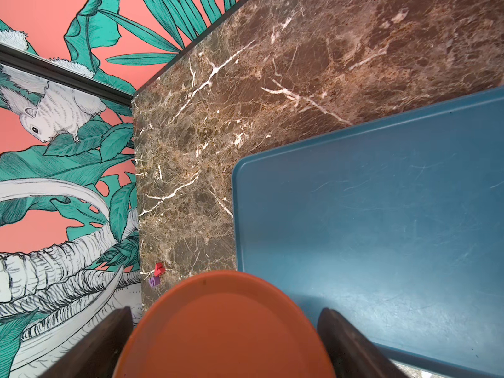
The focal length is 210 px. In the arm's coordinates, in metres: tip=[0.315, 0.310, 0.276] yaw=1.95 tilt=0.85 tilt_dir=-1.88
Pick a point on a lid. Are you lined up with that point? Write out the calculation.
Lid: at (226, 330)
Where the gripper would land if lowered straight down: (225, 315)
Error right in the picture ≈ 0.013 m
Error up in the picture ≈ 0.005 m (measured parallel to the ground, though from here the point appears below the landing spot)
Picture right, in the arm's axes = (cos(yaw), sin(yaw)) = (cos(1.95), sin(1.95)) = (-0.370, 0.929)
Picture up, in the arm's axes = (-sin(yaw), cos(yaw)) = (-0.929, -0.370)
Move = error right × picture right + error up × picture up = 0.013 × (-0.370, 0.929) + 0.005 × (-0.929, -0.370) = (-0.009, 0.010) m
New position = tip + move = (0.315, 0.310) + (-0.009, 0.010) = (0.306, 0.320) m
Length of the move = √((-0.009)² + 0.010²) = 0.013 m
Lined up (within 0.02 m)? 0.013 < 0.02, so yes
